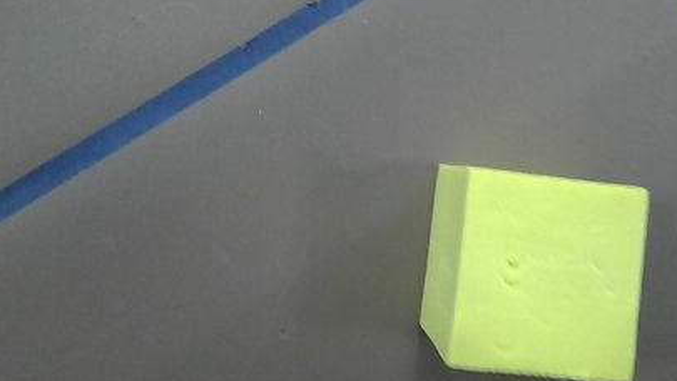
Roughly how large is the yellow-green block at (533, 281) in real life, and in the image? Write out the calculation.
Actual size ~ 6.0 cm
Opposite edges: (524, 374), (544, 176)
Size in the image = sqrt((544 - 524)**2 + (374 - 176)**2) = 199 px
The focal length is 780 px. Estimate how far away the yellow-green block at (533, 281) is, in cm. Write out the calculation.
Distance from the camera = focal length * actual size / size in the image = 780 * 6.0 / 199 = 23.5 cm
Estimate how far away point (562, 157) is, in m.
0.306
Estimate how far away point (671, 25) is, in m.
0.313
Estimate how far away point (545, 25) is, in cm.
30.7
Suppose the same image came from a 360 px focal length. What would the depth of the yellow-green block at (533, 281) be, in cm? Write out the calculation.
Distance from the camera = focal length * actual size / size in the image = 360 * 6.0 / 199 = 10.9 cm
